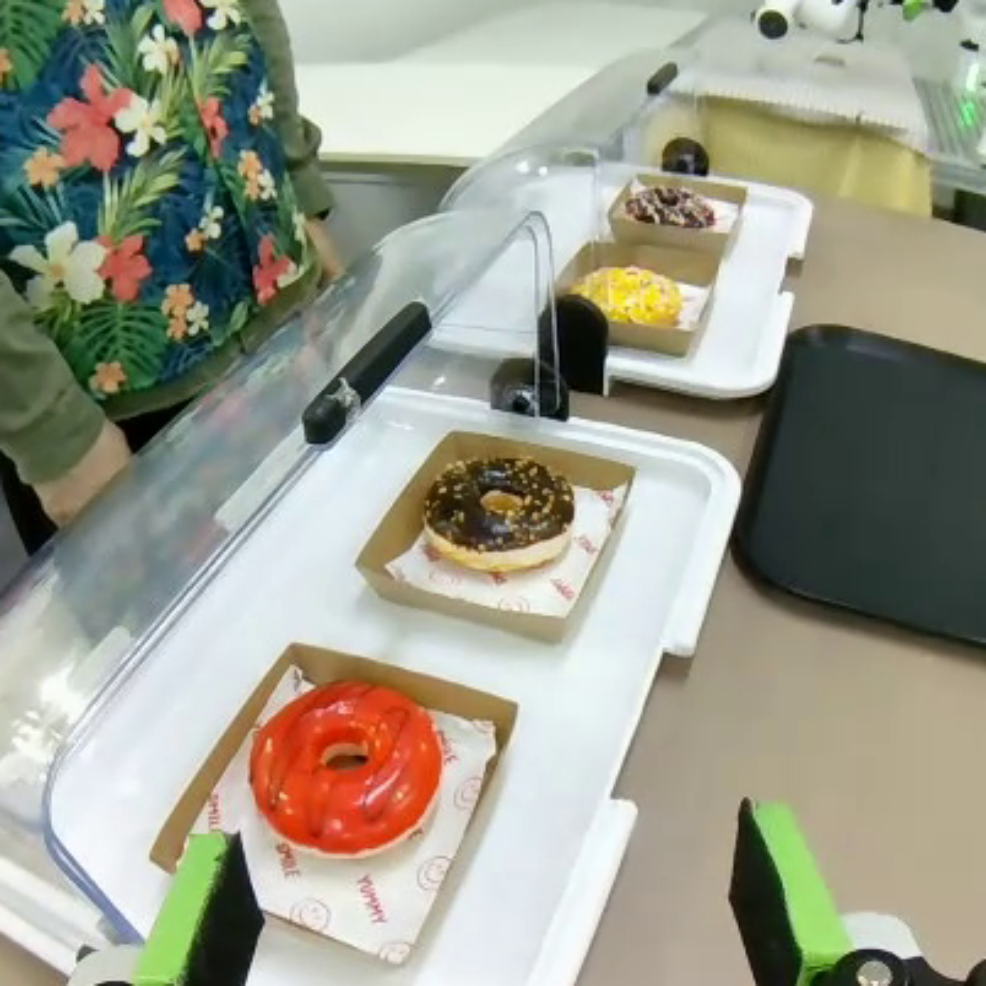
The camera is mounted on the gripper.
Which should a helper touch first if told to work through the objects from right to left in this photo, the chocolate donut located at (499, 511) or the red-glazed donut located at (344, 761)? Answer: the chocolate donut
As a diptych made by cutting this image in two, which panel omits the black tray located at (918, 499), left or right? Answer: left
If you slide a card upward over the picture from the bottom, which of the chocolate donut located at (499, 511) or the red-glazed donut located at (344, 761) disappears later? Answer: the chocolate donut
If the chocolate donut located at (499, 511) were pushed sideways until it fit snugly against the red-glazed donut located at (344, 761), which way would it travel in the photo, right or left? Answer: left
